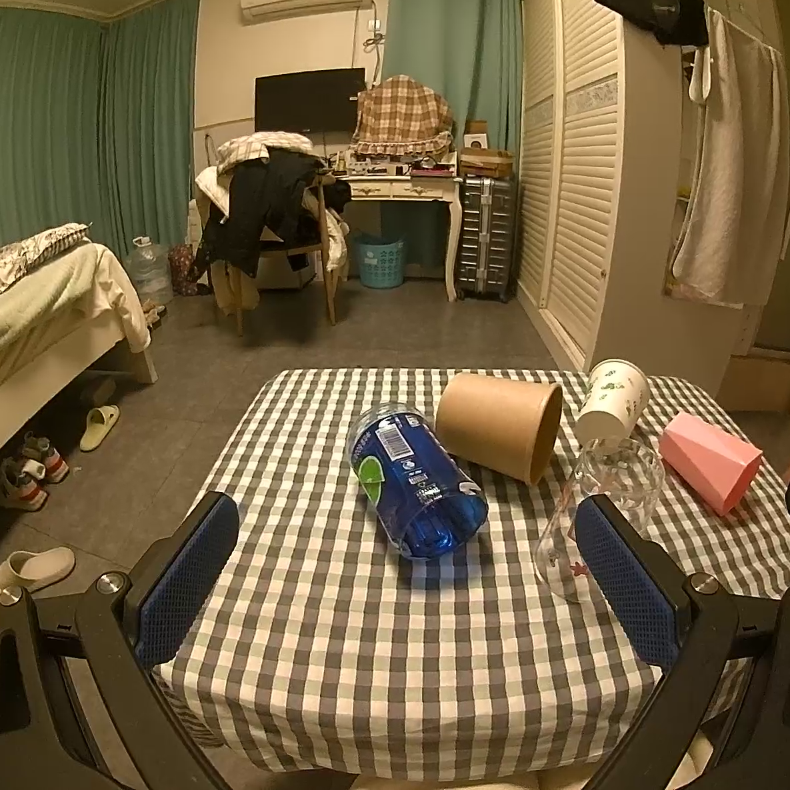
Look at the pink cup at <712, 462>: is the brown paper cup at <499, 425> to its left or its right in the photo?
left

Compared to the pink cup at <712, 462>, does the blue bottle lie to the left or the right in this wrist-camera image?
left

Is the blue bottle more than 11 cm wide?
no

